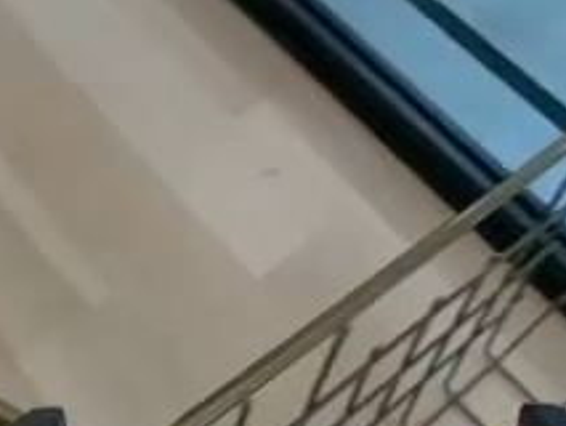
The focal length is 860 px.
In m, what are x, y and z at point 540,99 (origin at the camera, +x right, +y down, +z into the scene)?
(0.534, -0.232, 1.906)

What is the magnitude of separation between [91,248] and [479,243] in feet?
0.547

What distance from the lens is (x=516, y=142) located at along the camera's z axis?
1.802 m

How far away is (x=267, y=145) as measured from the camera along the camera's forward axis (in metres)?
0.384

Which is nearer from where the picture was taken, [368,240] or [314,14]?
[368,240]

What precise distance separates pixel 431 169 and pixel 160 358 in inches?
6.10

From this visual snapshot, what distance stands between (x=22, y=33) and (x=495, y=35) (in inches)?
68.61

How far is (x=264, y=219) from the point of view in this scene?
35.9cm

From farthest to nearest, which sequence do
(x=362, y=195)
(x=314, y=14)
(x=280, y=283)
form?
1. (x=314, y=14)
2. (x=362, y=195)
3. (x=280, y=283)

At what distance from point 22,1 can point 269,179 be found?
5.61 inches

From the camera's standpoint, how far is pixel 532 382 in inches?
13.66

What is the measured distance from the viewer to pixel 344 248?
361 millimetres

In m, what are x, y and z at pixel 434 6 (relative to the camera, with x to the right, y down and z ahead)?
(0.328, -0.450, 2.008)

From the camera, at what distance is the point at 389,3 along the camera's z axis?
196.9cm

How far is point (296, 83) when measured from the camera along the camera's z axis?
412 millimetres

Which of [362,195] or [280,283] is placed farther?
[362,195]

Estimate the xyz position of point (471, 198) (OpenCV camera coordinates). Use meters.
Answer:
(0.080, -0.005, 0.383)

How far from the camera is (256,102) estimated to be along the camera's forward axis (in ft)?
1.306

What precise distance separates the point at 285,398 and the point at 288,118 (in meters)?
0.139

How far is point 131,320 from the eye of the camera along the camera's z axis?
31.4 cm

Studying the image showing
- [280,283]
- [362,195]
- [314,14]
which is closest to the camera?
[280,283]

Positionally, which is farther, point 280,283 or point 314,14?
point 314,14

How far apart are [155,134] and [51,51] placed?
62 mm
